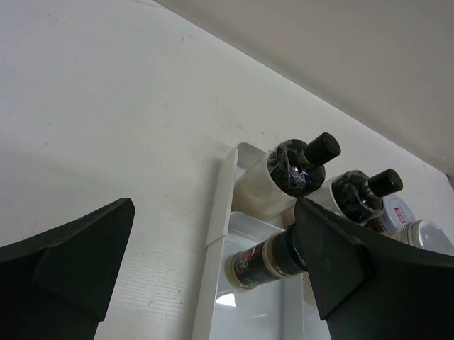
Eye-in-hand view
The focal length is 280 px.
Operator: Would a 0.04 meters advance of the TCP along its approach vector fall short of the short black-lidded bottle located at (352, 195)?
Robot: yep
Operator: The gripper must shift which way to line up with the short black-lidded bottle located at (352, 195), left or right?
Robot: right
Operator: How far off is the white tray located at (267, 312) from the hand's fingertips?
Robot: 0.201 meters
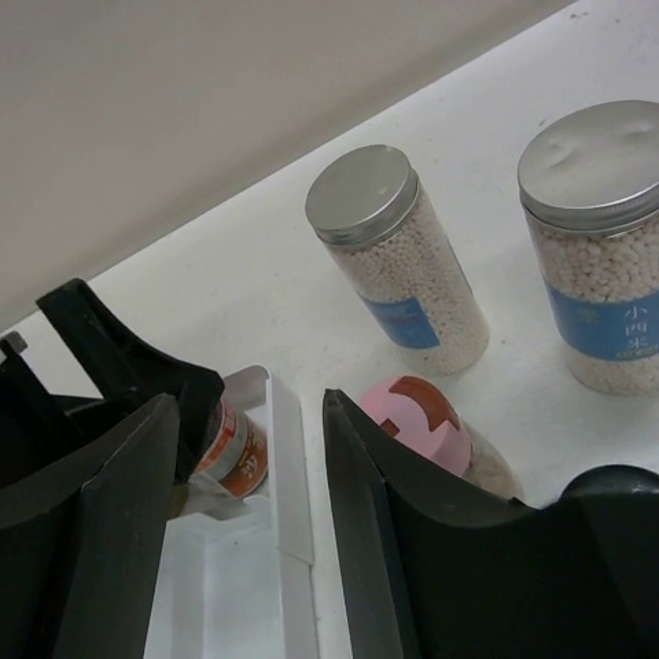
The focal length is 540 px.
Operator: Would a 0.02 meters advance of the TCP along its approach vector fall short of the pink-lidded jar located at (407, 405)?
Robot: yep
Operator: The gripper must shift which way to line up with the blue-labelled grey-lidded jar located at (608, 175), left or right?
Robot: right
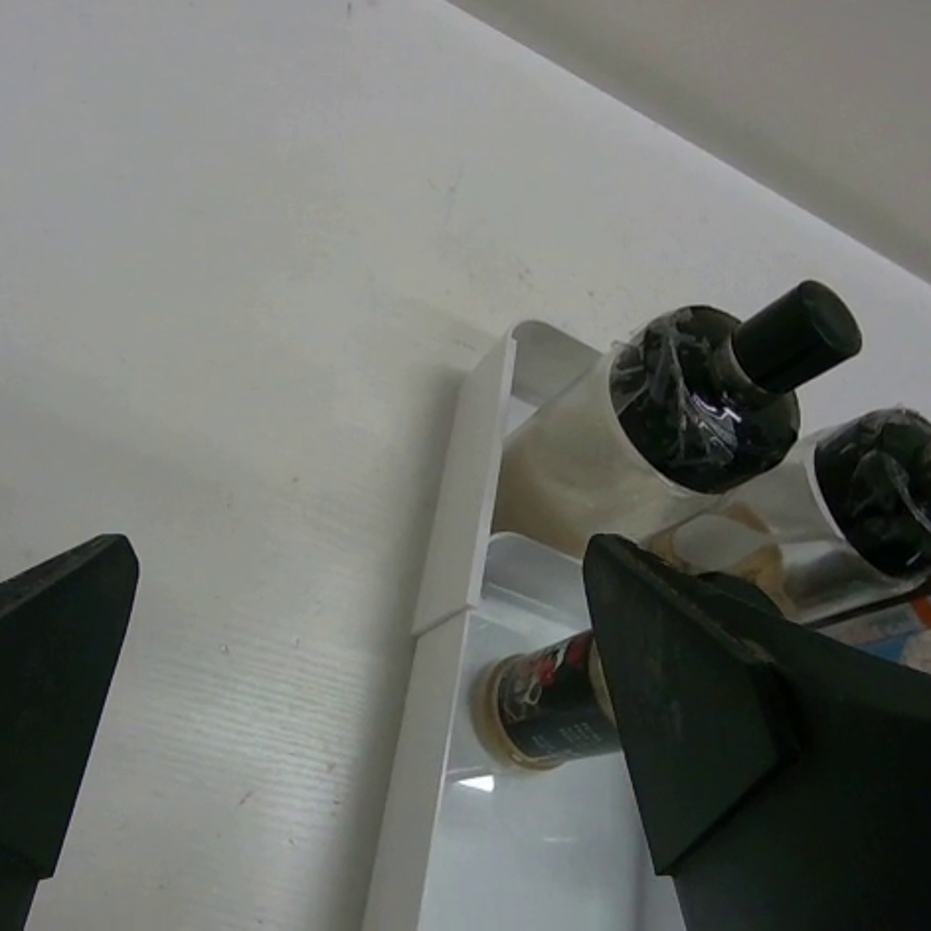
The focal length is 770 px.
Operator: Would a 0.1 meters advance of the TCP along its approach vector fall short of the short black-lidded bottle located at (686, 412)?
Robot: nope
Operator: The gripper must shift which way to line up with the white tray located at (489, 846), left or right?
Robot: right
